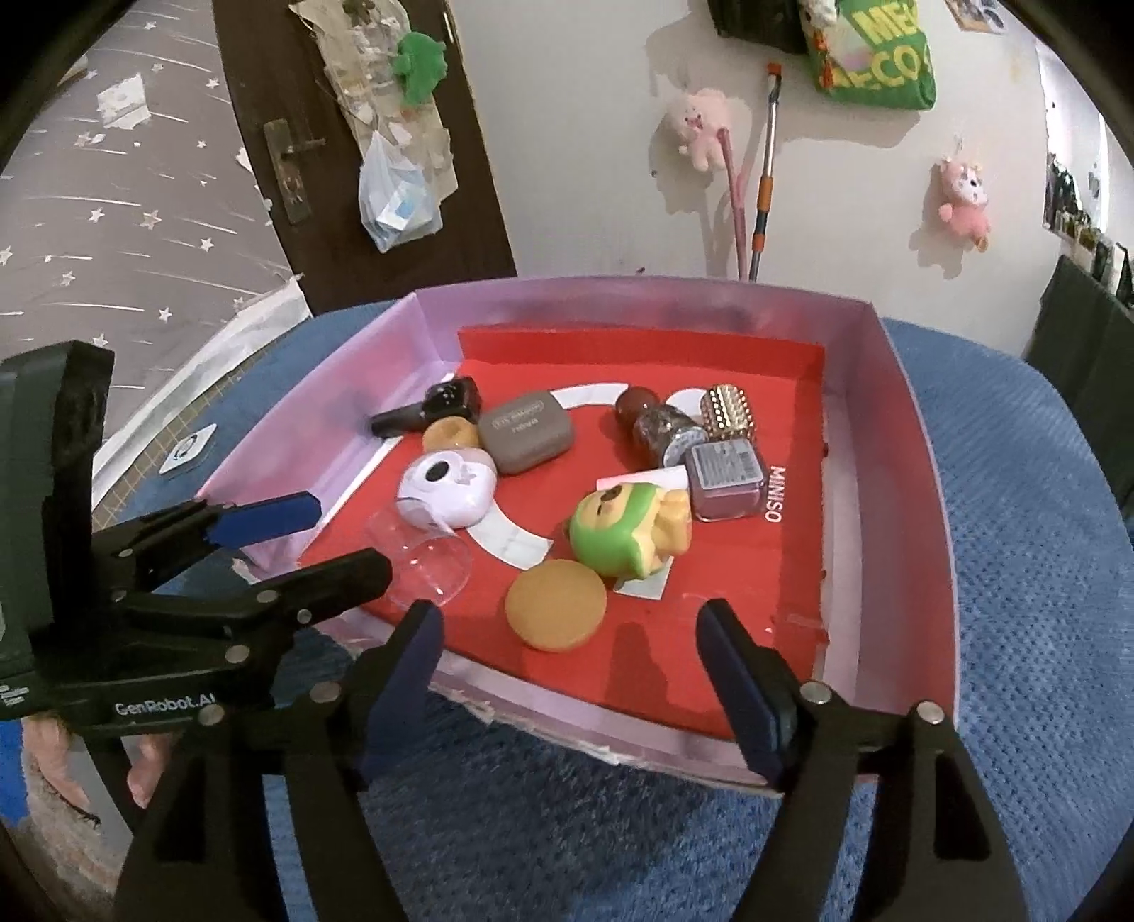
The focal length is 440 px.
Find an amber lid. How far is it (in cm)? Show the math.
Position in the image: (557, 603)
Opposite edges: (512, 630), (603, 581)
Size in the image = √((603 − 512)² + (630 − 581)²) = 103 px
True size ≈ 3.8 cm
Distance = focal length × true size / size in the image = 440 × 3.8 / 103 = 16.2 cm
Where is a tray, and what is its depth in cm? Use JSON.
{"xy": [908, 497], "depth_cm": 11.8}
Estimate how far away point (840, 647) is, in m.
0.135
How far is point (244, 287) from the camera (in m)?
0.558
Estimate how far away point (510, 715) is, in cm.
11.2
